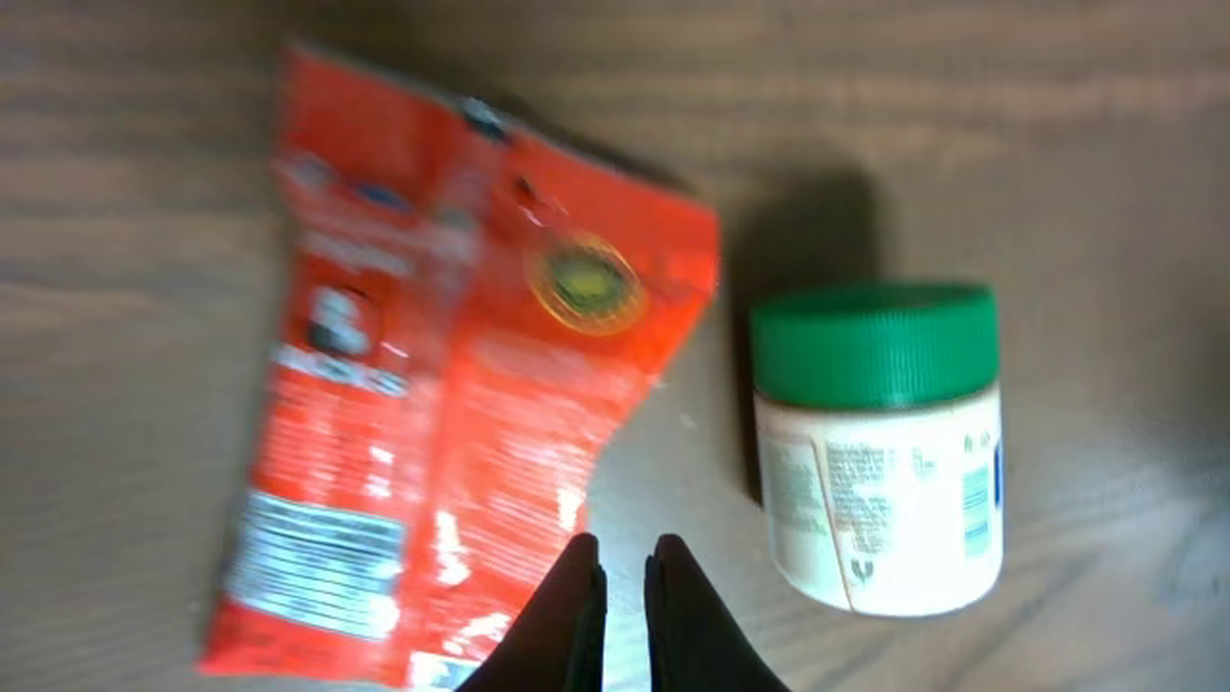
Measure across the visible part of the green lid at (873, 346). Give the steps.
Physical span ≈ 6.3 cm
Edge pixels: (752, 352), (996, 340)
Apparent span = sqrt((996 - 752)^2 + (352 - 340)^2) = 244 px
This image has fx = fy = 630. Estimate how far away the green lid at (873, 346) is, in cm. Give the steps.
Depth = focal length * physical span / apparent span = 630 * 6.3 / 244 = 16.3 cm
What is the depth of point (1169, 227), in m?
0.254
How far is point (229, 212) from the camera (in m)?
0.159
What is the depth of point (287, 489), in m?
0.158
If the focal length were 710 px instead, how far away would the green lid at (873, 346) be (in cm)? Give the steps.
Depth = focal length * physical span / apparent span = 710 * 6.3 / 244 = 18.3 cm
